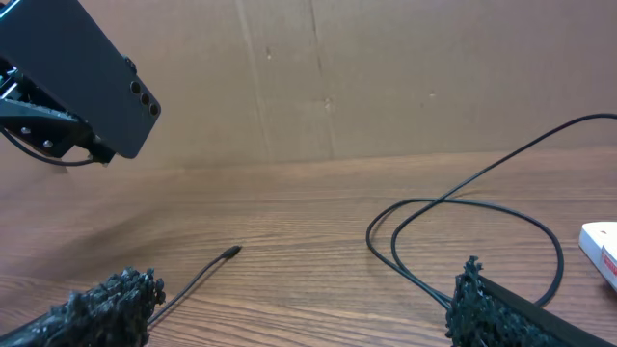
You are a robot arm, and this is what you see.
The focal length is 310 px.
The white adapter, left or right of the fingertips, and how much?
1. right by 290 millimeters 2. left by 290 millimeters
1. right by 290 millimeters

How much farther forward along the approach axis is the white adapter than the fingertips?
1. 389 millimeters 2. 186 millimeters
2. 186 millimeters

